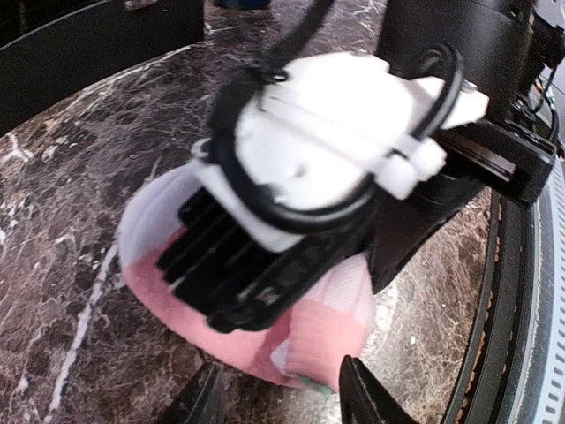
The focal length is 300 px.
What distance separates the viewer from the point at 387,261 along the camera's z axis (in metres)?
0.12

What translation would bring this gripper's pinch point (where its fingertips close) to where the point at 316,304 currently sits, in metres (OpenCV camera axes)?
(0.016, -0.013, 0.035)

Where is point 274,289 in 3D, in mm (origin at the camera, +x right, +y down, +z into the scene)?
(0, 16, 62)

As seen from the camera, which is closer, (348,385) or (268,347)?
(348,385)

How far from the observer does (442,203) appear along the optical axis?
0.274 ft

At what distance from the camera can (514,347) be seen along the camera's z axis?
158mm

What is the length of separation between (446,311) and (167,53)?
0.33 meters

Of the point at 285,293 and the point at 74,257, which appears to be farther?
the point at 74,257

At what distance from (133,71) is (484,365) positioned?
0.37m

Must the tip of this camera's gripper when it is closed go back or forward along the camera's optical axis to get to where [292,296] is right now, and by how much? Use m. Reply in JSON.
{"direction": "back", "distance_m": 0.023}

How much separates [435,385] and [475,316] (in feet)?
0.19

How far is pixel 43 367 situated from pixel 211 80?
0.821ft

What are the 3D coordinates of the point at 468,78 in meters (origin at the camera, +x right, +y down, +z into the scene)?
(0.055, -0.038, 0.068)

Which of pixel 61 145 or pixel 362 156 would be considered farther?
pixel 61 145

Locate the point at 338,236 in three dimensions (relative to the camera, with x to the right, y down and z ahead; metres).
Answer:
(0.014, 0.005, 0.066)

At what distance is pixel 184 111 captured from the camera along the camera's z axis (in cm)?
22.4

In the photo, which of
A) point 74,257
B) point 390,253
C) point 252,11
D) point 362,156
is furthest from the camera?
point 252,11

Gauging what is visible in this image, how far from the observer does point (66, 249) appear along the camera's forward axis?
0.16 metres

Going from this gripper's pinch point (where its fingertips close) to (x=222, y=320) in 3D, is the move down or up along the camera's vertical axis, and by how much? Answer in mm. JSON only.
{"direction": "up", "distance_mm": 28}

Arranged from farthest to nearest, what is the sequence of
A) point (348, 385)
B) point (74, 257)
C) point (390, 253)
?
point (74, 257), point (390, 253), point (348, 385)

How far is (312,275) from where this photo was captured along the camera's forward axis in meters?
0.07

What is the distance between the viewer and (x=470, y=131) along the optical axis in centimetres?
6.8

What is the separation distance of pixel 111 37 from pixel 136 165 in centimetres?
13.2

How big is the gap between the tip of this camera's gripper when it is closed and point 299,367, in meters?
0.03

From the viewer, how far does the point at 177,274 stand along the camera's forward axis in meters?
0.06

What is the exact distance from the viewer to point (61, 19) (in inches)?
6.42

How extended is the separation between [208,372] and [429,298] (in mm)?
150
